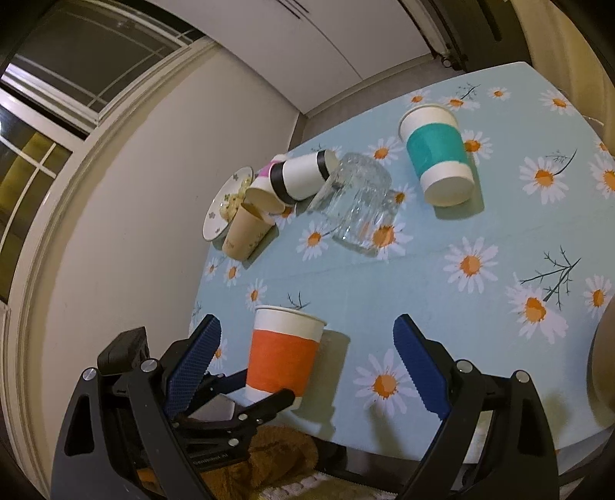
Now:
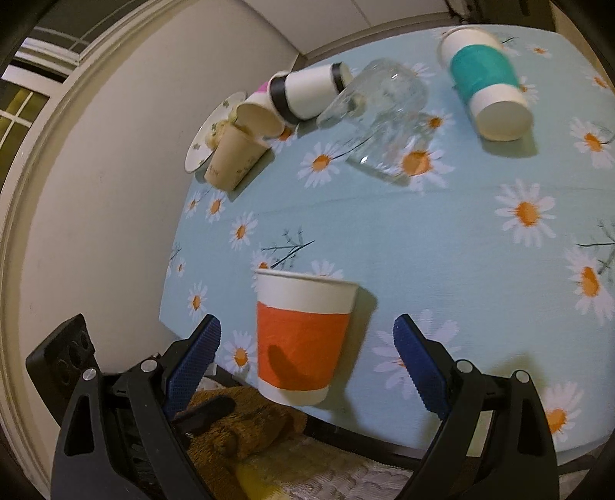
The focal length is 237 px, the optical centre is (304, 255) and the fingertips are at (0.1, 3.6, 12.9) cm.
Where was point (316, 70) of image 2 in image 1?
[306, 158]
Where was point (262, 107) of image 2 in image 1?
[265, 191]
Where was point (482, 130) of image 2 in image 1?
[433, 202]
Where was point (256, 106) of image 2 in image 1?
[260, 190]
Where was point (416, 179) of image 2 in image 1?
[382, 250]
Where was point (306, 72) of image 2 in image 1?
[298, 160]
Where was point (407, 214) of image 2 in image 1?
[375, 279]
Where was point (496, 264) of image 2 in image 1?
[444, 309]
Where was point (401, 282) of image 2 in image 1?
[372, 331]
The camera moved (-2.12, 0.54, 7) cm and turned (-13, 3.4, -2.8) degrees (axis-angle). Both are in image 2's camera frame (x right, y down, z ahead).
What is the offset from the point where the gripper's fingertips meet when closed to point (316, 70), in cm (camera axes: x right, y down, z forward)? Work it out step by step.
Same point in image 1: (306, 158)
Lens distortion: too large to triangulate
Estimated depth ≈ 20.7 cm
Right of the camera ≈ 1.3 cm
Down from the camera ≈ -20.9 cm
From the fingertips = (right, down, depth) - fingertips = (1.3, -20.9, 20.7) - (0.1, 3.6, 12.9) = (1.2, -24.5, 7.8) cm
Would closing now pinch that exact spot? no
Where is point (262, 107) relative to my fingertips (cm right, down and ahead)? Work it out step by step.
Same point in image 1: (265, 191)
Lens distortion: too large to triangulate
Estimated depth ≈ 25.5 cm
Right of the camera ≈ -5.3 cm
Down from the camera ≈ -18.8 cm
From the fingertips = (right, down, depth) - fingertips = (-5.3, -18.8, 25.5) - (0.1, 3.6, 12.9) = (-5.4, -22.4, 12.6) cm
Would closing now pinch that exact spot? no
